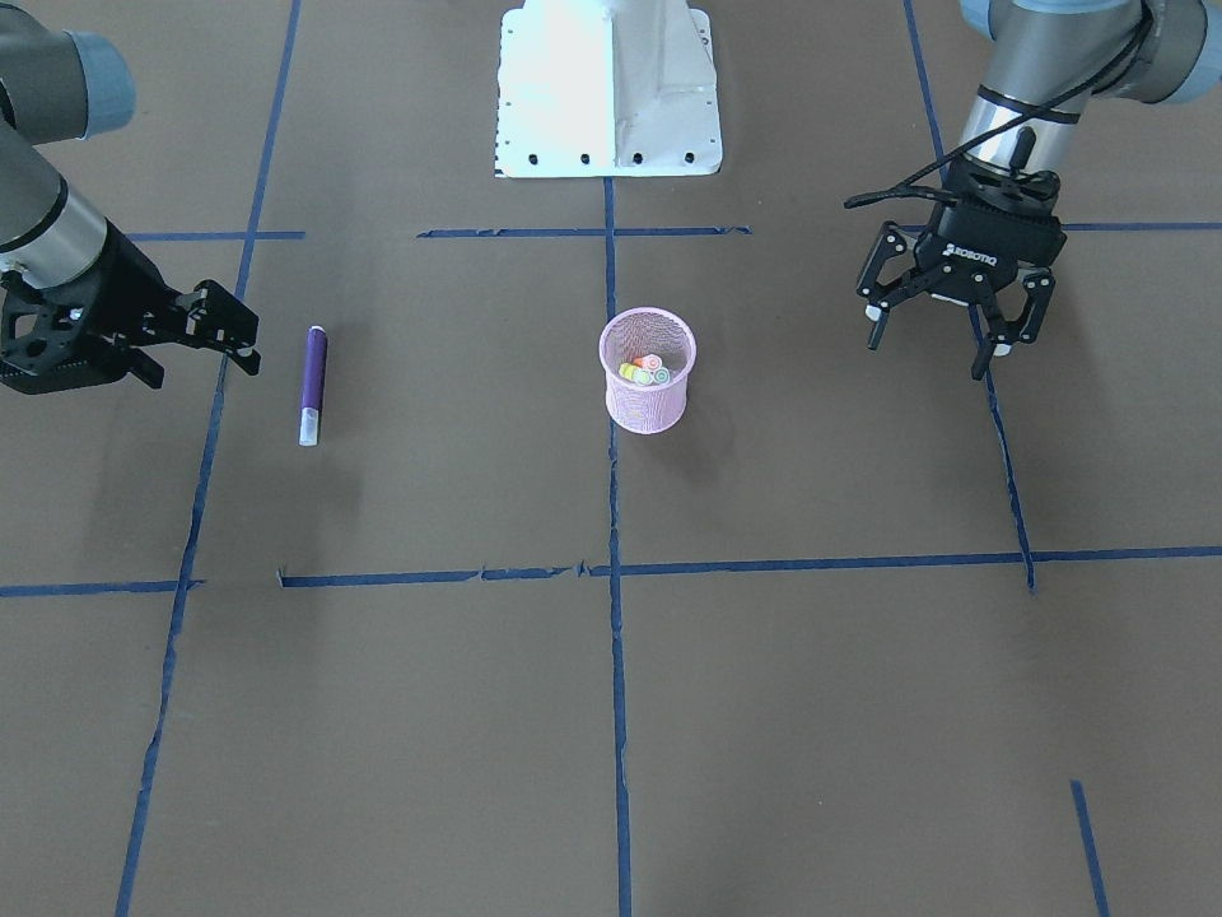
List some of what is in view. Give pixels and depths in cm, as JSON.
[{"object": "purple highlighter pen", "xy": [315, 382], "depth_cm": 88.8}]
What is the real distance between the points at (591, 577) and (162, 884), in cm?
42.5
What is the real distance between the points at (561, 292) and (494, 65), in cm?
34.3
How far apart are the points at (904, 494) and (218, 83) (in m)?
0.945
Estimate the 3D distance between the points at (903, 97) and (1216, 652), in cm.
73.1
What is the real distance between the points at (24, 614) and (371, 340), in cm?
40.0
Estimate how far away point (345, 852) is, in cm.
72.7
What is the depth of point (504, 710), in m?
0.781
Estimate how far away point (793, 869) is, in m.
0.733
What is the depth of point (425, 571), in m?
0.826
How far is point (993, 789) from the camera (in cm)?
76.9
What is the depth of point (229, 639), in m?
0.790
